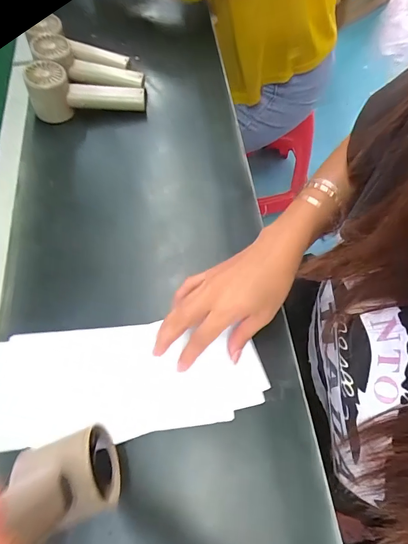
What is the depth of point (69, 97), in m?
0.446
